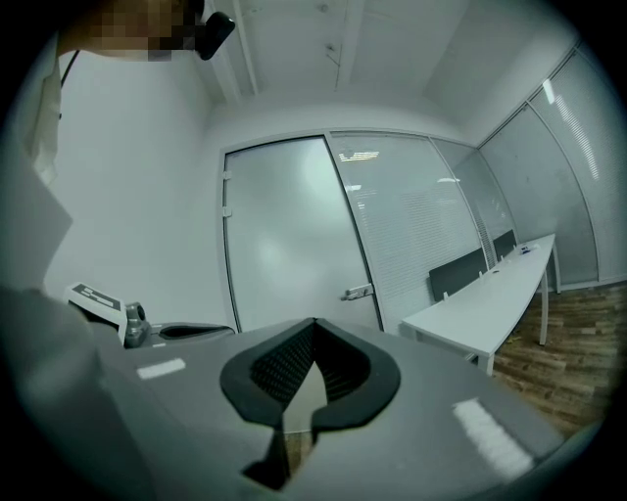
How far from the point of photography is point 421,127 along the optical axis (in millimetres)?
1233

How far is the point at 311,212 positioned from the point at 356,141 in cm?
82.5

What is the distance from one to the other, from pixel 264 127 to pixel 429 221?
162.1 cm

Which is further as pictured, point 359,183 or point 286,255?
point 359,183

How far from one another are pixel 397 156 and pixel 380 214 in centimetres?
67.2

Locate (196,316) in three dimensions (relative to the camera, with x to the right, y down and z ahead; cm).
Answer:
(-72.6, 42.4, 71.2)

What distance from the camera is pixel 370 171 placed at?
104.9 centimetres

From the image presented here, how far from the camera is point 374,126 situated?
1.159m

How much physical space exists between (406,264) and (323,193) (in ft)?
2.445

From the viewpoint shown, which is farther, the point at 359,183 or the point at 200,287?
the point at 359,183

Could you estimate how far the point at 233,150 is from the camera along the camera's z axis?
1017 mm

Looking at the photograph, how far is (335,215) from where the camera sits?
957 millimetres

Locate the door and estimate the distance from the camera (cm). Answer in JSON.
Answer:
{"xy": [285, 235], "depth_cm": 90.9}

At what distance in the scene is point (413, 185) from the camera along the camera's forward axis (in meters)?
1.046

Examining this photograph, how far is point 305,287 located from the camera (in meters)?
0.850

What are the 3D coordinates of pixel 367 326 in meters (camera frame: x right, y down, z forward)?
(0.322, 0.487, 0.819)

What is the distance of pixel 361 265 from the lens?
0.896 meters

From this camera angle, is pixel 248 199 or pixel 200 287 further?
pixel 248 199
